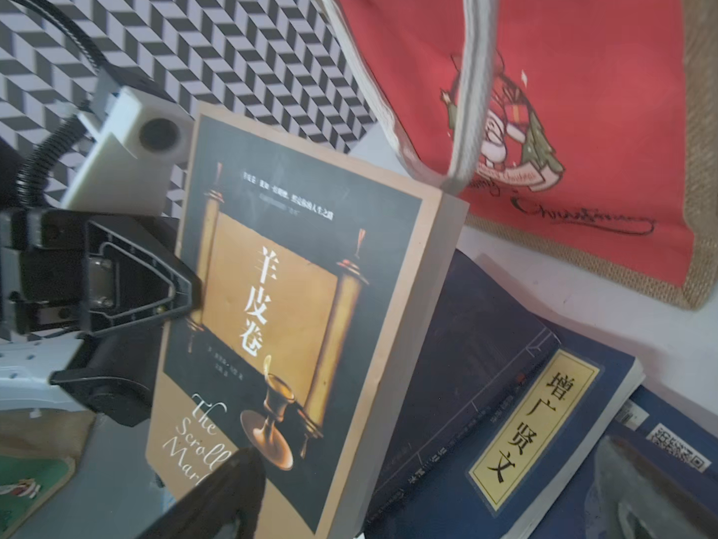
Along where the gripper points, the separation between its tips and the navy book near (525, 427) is 2.9 inches.
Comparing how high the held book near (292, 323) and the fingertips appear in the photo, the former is higher.
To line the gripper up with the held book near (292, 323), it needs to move 2.0 inches left.
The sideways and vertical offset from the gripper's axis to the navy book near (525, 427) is 2.7 inches right and 2.9 inches down.
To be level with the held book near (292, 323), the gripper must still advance 2.4 inches.
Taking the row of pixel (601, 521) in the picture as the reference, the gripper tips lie above it.
